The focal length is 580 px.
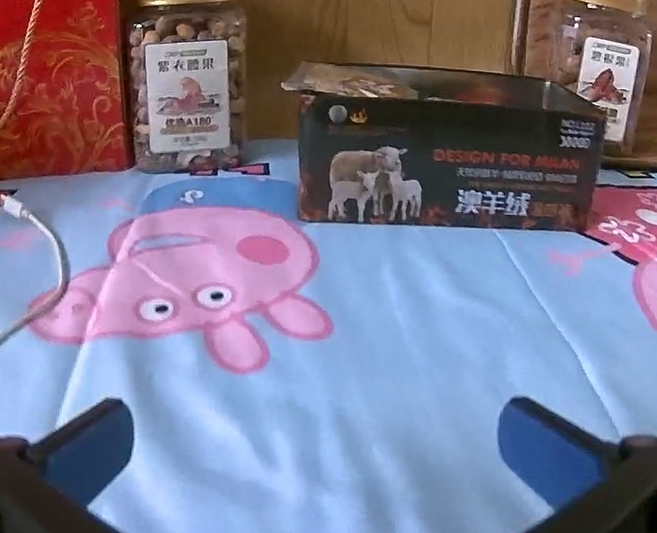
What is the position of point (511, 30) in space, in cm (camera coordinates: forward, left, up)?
(56.4, -19.5, 25.0)

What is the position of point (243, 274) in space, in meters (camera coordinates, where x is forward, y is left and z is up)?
(0.316, 0.046, -0.004)

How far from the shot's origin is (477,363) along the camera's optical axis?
26.0 cm

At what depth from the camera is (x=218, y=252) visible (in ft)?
1.100

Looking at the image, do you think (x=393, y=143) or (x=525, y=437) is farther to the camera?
(x=393, y=143)

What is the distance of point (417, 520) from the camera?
0.190 meters

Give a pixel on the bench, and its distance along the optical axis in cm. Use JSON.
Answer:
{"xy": [388, 356], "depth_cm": 26.4}

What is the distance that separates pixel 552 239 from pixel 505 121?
84 millimetres

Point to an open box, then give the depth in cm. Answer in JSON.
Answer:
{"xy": [446, 156], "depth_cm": 35.0}

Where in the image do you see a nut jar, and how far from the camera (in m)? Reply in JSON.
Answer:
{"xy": [188, 74], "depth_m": 0.410}

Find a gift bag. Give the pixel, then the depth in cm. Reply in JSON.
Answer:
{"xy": [12, 66], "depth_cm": 38.7}

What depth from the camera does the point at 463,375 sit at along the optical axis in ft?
0.832

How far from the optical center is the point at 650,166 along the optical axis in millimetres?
491

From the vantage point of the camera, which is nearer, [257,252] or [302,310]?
[302,310]

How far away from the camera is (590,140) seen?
13.53 inches

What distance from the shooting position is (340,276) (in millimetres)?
317

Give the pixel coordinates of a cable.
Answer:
[63, 275]

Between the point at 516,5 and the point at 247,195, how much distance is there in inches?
14.45

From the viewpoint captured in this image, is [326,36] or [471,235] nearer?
[471,235]

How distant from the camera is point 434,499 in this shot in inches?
7.80

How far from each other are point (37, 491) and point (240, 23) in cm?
40.7

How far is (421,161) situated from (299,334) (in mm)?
142
